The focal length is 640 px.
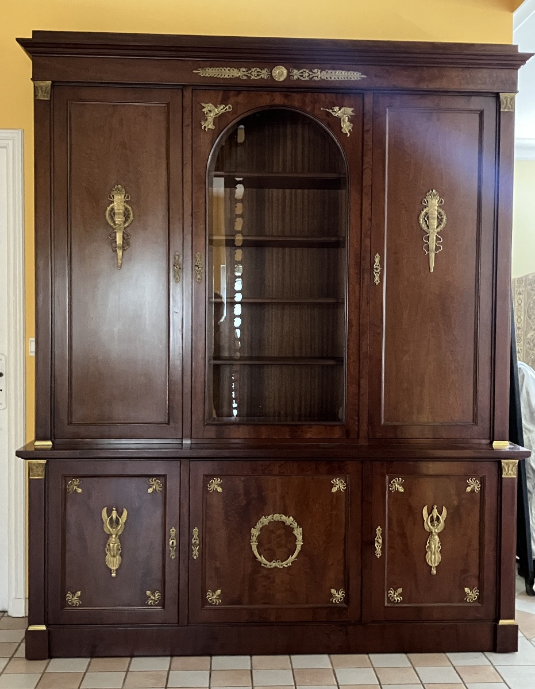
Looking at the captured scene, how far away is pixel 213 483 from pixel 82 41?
1.84 meters

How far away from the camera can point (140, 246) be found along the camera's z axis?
2623 millimetres

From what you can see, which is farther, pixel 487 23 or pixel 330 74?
pixel 487 23

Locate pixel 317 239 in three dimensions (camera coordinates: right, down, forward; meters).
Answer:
(0.22, -0.46, 2.78)

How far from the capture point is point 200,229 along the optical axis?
2.62m

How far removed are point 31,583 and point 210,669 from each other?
81 cm

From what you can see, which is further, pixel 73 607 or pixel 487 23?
pixel 487 23

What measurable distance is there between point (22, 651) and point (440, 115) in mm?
2868

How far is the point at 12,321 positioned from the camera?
3072 millimetres

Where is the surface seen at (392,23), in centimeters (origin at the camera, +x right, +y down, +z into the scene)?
(61, -156, 310)

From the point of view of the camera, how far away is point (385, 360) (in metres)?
2.70

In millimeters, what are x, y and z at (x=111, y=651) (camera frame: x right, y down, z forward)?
(-650, 1277, 2656)

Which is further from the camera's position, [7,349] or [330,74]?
[7,349]

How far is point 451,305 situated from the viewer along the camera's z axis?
271 cm

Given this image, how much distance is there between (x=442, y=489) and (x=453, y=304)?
31.2 inches

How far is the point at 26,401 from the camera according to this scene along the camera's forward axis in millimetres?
3080

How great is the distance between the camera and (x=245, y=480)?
8.73 ft

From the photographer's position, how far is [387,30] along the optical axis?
3.10m

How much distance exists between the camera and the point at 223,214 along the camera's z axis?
270cm

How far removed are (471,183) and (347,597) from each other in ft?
6.00

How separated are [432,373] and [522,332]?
2281mm
